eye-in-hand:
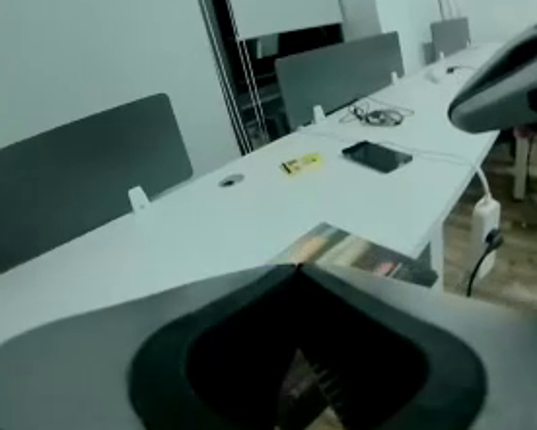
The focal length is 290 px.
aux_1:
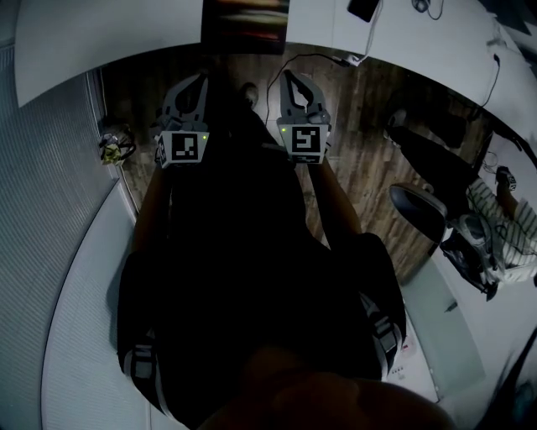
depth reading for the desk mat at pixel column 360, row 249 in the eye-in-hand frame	0.393 m
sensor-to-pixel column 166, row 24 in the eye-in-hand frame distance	0.760 m
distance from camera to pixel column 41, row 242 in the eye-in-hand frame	0.610 m
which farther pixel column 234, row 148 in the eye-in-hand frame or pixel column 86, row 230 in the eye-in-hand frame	Pixel column 234, row 148 in the eye-in-hand frame
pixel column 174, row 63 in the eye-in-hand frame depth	0.820 m
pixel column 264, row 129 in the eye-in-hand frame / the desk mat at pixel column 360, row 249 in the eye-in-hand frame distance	0.852 m
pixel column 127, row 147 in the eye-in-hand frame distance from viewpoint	0.649 m
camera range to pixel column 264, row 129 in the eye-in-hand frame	1.138 m
